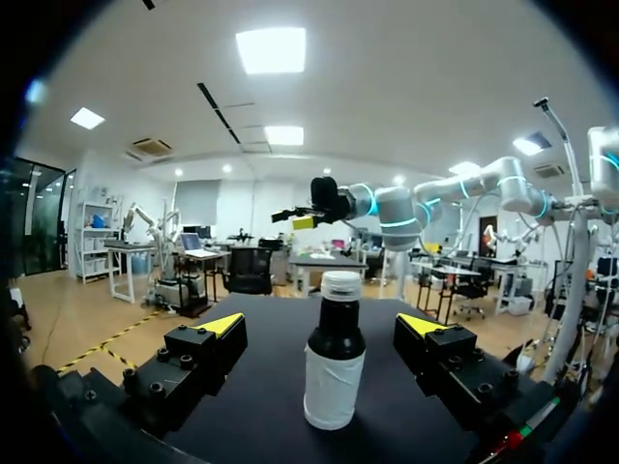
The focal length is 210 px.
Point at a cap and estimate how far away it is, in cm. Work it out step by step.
Position in the image: (340, 285)
Edge pixels: (321, 286), (361, 286)
Size in pixels = 361 − 321 = 40 px
Real size ≈ 3.7 cm
Distance = focal length × real size ÷ size in pixels = 210 × 3.7 ÷ 40 = 19.4 cm
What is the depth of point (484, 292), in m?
2.381
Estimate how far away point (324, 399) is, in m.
0.176
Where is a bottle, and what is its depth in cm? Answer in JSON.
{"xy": [336, 345], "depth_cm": 17.2}
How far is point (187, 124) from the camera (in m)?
1.688
